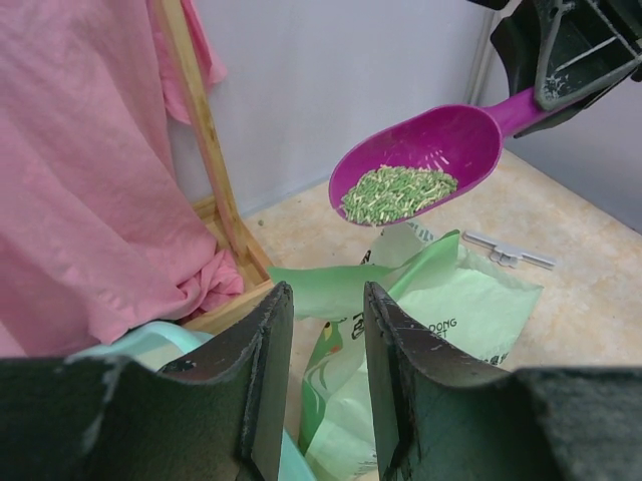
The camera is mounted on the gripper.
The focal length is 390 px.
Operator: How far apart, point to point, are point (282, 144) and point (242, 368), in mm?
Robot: Straight line: 674 mm.
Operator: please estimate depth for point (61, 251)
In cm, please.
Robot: Roughly 31.8 cm from the viewpoint.
